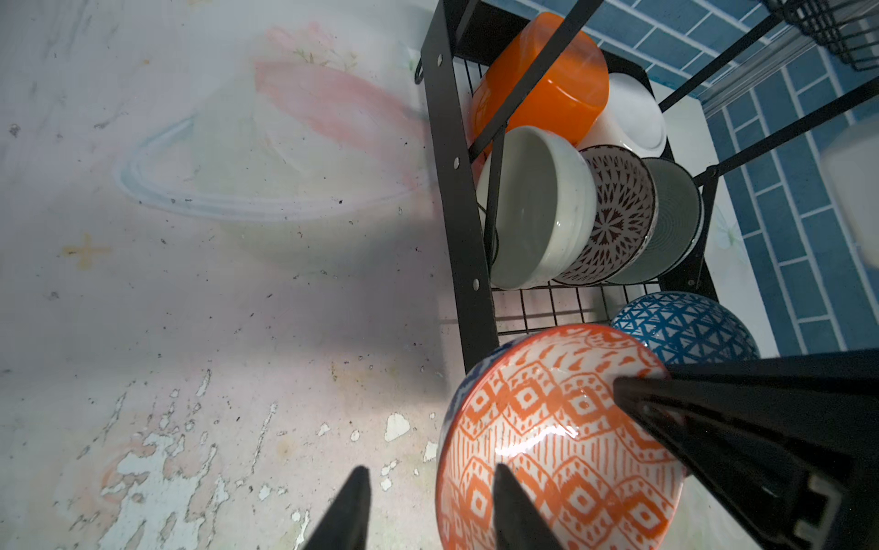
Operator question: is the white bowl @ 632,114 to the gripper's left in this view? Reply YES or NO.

NO

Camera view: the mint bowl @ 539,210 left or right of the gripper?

Right for the mint bowl @ 539,210.

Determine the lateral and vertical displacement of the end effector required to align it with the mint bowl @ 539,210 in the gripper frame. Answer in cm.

It's 7.4 centimetres right and 4.2 centimetres up in the gripper's frame.

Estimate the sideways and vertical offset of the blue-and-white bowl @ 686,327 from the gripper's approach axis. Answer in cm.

Shift 22.1 centimetres right and 5.5 centimetres down.

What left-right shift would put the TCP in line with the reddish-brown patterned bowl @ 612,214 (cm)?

Should be 15.1 centimetres right.

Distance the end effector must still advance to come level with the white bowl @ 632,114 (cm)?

Looks like 30.3 centimetres.

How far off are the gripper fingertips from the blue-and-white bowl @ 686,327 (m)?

It measures 0.279 metres.

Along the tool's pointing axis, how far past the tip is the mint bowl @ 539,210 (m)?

Something like 0.147 metres.

